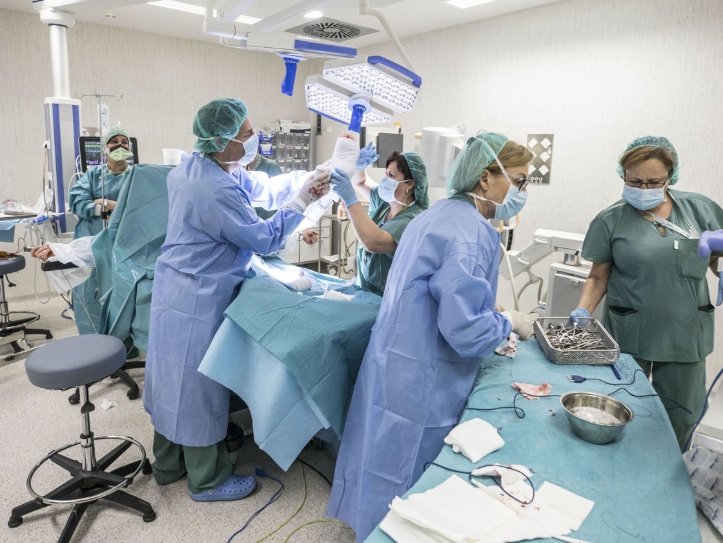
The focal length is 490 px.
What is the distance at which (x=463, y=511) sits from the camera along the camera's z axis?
0.94 m

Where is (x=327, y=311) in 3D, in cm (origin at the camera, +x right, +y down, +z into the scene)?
(-13, 15, 182)

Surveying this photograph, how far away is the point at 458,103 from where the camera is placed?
14.5 ft

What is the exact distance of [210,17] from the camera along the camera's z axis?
1.57m

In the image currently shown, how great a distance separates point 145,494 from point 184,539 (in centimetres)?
37

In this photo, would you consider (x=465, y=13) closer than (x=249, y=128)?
No

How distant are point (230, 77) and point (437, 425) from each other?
5.32 metres

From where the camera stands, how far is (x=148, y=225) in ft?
8.98

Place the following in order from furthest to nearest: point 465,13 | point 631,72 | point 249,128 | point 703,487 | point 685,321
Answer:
1. point 465,13
2. point 631,72
3. point 249,128
4. point 685,321
5. point 703,487

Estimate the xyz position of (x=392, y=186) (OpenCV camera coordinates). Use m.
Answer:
(0.14, -0.37, 2.14)

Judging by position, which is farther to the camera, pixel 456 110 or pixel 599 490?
pixel 456 110

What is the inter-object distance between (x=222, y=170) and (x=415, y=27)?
129 inches

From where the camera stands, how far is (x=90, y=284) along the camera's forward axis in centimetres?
323

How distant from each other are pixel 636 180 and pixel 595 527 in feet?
4.32

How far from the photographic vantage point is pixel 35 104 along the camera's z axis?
4539 mm

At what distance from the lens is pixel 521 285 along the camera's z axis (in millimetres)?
4392

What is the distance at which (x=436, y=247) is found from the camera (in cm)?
137

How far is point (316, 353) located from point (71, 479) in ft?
4.05

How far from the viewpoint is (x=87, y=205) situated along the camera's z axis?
10.9ft

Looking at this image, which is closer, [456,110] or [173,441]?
[173,441]

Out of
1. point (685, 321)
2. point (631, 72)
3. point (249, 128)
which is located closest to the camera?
point (685, 321)

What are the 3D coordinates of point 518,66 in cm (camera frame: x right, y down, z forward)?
(126, -164, 393)

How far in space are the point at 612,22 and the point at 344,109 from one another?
2.66 meters
